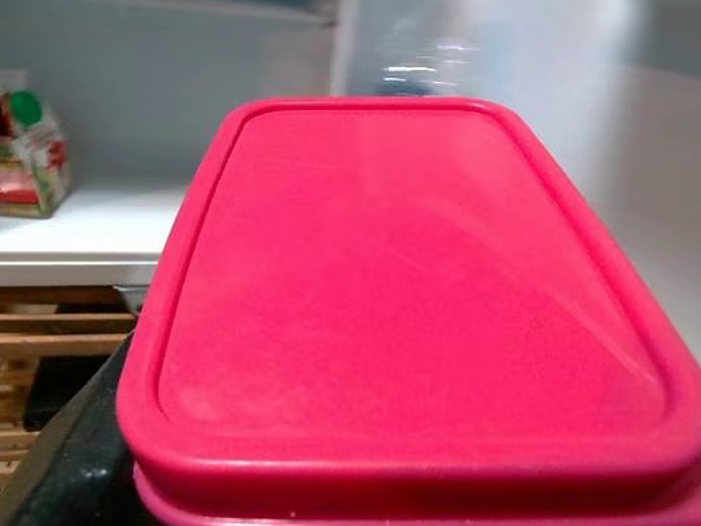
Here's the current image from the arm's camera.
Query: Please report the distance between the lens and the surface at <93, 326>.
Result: 43.0 cm
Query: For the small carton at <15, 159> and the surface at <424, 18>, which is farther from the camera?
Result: the small carton at <15, 159>
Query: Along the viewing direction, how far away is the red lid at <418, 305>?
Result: 6.4 cm
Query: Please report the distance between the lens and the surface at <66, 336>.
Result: 40.4 cm
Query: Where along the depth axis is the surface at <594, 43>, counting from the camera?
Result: 25.5 cm
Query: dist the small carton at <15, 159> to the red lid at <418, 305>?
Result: 49.5 cm
